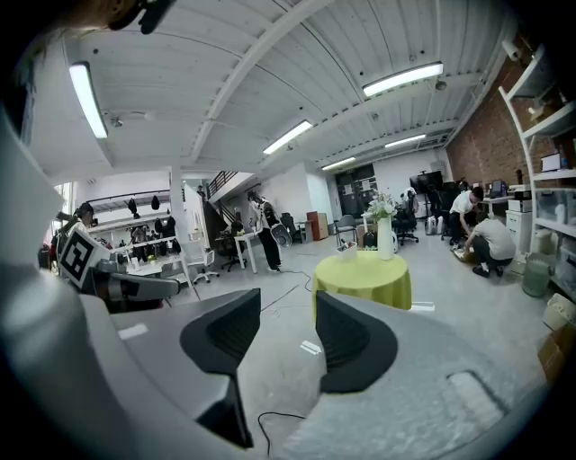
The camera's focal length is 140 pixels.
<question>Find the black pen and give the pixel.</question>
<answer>The camera can't see the black pen from here.</answer>
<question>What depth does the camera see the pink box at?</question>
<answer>I can't spot any pink box.</answer>
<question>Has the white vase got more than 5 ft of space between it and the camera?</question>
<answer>No</answer>
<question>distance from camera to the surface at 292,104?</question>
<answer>Approximately 6.1 ft</answer>
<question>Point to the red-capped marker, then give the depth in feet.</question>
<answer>This image doesn't seem to have a red-capped marker in it.</answer>
